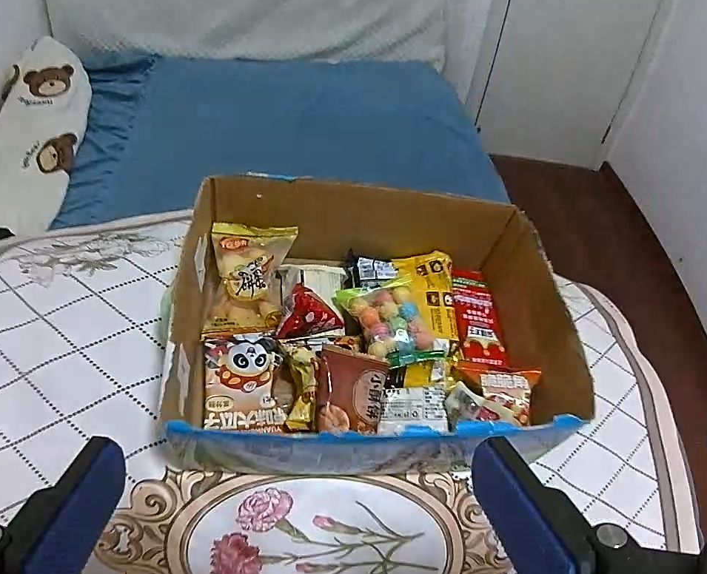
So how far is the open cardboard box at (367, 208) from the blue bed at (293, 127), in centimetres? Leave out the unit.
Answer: 75
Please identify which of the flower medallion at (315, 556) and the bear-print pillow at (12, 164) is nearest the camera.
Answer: flower medallion
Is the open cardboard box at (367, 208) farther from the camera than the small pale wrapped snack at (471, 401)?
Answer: Yes
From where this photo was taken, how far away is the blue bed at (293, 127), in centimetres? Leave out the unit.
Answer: 110
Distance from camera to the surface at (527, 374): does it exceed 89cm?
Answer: No
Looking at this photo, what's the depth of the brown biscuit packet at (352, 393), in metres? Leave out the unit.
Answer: 0.35
